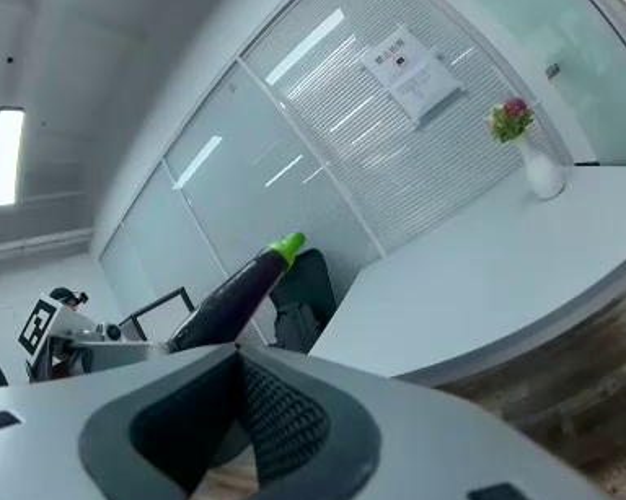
- Tell me: pixel (189, 240) or pixel (290, 333), which is nearer the camera? Format: JSON
- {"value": "pixel (290, 333)"}
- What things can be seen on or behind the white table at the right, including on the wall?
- A vase of flowers, a paper sign, window blinds
- Can you see whether pixel (230, 235) or the eggplant at (235, 287) is farther from the camera? Format: JSON
- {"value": "pixel (230, 235)"}
- Pixel (165, 121) — depth? [metres] Format: JSON
- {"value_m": 1.8}
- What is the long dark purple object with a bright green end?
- An eggplant
- How far away does pixel (178, 62) sit from the point where this was shot? [metres] Format: JSON
- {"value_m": 1.6}
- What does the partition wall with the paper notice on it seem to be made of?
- Glass panels in metal frames
